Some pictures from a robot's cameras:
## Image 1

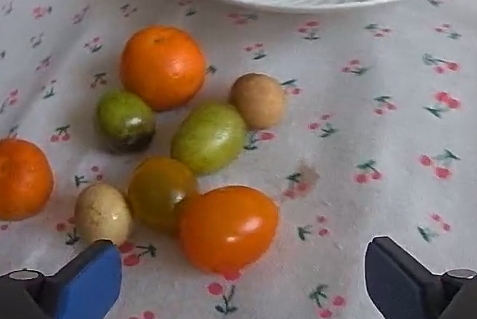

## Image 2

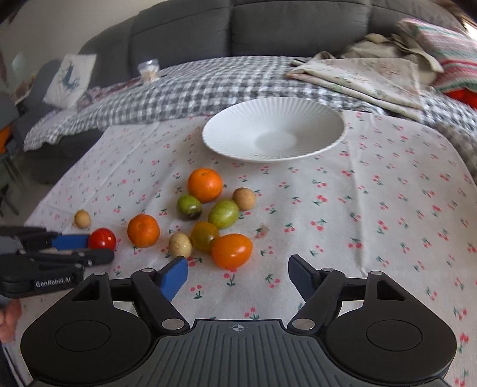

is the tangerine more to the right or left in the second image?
left

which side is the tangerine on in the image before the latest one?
left

